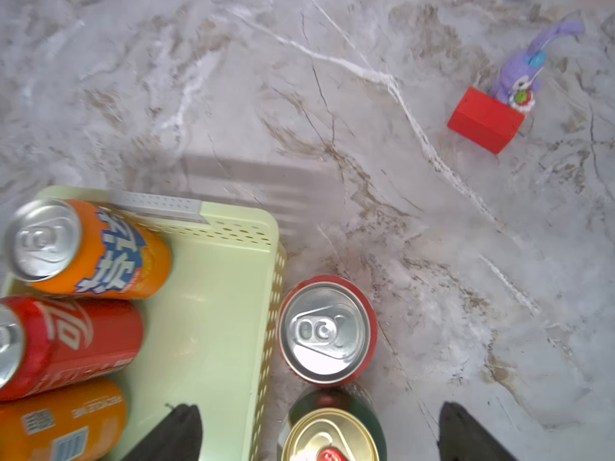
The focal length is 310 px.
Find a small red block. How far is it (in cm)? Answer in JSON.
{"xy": [486, 121], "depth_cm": 29.0}
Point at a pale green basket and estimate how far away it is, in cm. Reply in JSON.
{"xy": [203, 358], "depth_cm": 29.5}
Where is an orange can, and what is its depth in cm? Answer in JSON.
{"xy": [75, 248], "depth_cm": 20.5}
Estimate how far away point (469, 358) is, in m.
0.278
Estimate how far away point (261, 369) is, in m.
0.221
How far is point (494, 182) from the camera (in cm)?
30.8
